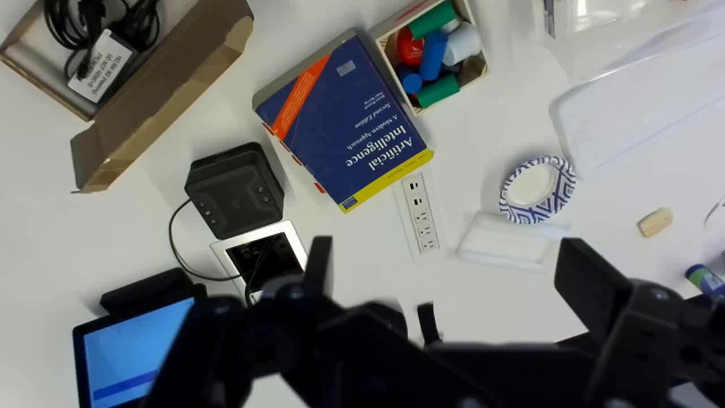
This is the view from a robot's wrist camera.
I'd like to know how much farther the point at [689, 290] is than the point at [393, 245] from where the camera is.
A. 244 mm B. 502 mm C. 1030 mm D. 119 mm
A
Let me know the depth of the blue book at [351, 124].
A. 1242 mm B. 645 mm
B
What distance separates the point at [698, 82] from the camera?
A. 3354 mm B. 1584 mm C. 748 mm D. 7104 mm
C
Depth estimate for the point at [193, 68], please.
A. 224 mm B. 966 mm C. 2003 mm D. 465 mm
D
